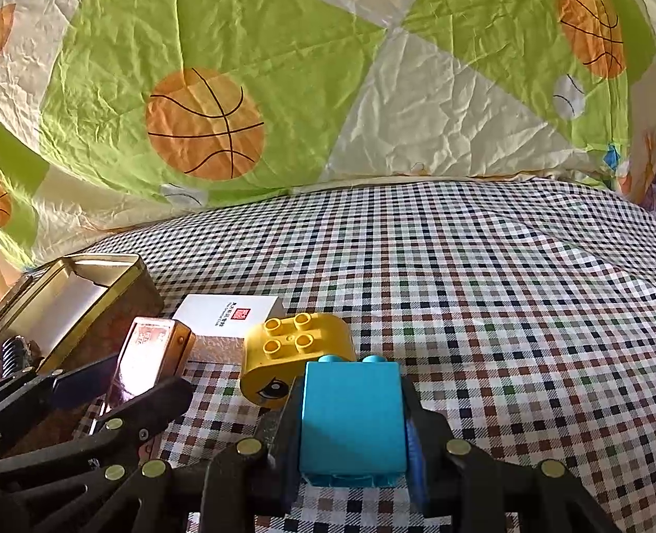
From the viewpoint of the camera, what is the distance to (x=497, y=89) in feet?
1.027

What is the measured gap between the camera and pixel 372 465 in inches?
2.97

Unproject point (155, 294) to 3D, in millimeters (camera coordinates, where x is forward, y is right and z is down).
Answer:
(253, -152, 21)

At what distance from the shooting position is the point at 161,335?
141 millimetres

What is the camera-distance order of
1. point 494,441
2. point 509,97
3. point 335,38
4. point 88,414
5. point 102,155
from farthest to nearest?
1. point 102,155
2. point 509,97
3. point 335,38
4. point 88,414
5. point 494,441

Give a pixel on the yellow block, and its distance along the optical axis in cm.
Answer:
(289,355), 14.5 cm

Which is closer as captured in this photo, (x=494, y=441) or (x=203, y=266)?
(x=494, y=441)

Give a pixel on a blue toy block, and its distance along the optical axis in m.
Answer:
(354, 414), 0.087 m

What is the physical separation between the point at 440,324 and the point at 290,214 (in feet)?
0.781

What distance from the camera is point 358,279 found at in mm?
248

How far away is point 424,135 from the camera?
0.356 meters

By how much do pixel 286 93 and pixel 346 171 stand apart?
125 millimetres

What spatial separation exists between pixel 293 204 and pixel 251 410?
287 millimetres

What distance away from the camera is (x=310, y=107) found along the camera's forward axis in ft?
1.116

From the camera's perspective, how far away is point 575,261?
0.739ft

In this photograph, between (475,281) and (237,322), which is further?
(475,281)

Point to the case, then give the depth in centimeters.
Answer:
[154,344], 13.9 centimeters

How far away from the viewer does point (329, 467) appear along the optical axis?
77 millimetres

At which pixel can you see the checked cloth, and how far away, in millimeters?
(502,309), 197 millimeters

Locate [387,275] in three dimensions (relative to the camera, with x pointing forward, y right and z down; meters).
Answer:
(0.246, 0.046, 0.007)

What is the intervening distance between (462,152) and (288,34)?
0.833ft
